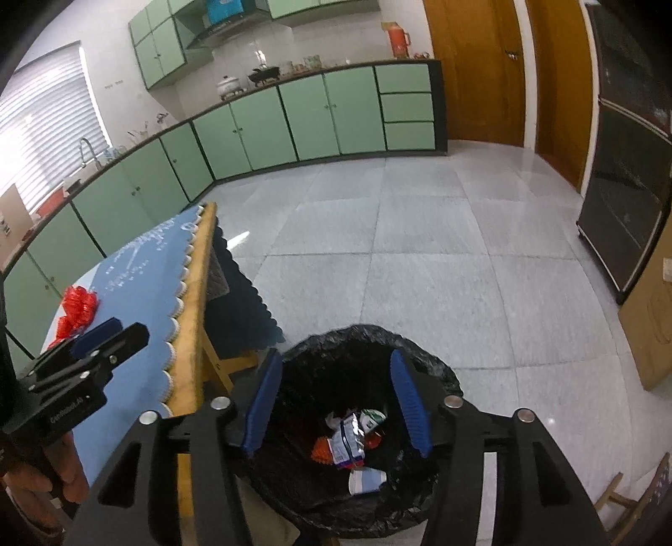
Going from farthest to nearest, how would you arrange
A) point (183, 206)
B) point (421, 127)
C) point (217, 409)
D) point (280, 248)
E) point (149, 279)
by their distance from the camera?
point (183, 206) > point (421, 127) > point (280, 248) > point (149, 279) > point (217, 409)

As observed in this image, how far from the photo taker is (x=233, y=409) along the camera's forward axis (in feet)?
0.234

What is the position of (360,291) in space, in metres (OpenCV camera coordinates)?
(0.087, 0.018, 0.917)

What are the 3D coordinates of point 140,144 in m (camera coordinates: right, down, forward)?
(-1.479, -1.079, 1.308)

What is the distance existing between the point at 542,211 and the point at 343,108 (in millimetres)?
1488

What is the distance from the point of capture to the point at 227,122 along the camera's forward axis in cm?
175.1

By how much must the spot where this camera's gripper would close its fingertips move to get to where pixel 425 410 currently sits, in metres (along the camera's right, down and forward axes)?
(0.028, 0.003, -0.057)

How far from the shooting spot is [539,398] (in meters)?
0.502

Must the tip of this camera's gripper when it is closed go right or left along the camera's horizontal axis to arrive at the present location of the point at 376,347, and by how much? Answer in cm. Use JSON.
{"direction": "right", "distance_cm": 6.7}

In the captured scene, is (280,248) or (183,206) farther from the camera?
(183,206)

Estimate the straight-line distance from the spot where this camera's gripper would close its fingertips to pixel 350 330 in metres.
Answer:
0.311

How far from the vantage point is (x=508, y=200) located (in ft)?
3.781

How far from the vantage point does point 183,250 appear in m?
0.362

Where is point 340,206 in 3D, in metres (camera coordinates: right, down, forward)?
(0.026, -0.442, 1.372)

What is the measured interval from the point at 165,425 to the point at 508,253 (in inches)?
45.24

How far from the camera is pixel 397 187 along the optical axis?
1411 millimetres

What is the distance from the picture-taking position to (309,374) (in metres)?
0.446

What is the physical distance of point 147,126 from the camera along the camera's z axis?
167.6cm

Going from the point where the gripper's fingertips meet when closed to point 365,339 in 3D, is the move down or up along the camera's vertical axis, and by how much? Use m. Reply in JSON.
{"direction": "down", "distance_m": 0.053}

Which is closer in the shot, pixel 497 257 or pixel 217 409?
pixel 217 409

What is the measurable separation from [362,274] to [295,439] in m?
0.660

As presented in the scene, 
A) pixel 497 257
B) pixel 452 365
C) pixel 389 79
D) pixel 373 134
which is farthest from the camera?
pixel 373 134

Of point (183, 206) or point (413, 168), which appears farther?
point (183, 206)

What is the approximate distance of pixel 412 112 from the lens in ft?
4.856

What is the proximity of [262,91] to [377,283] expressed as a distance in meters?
1.766

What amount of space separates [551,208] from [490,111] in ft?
4.380

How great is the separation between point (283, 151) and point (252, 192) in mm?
466
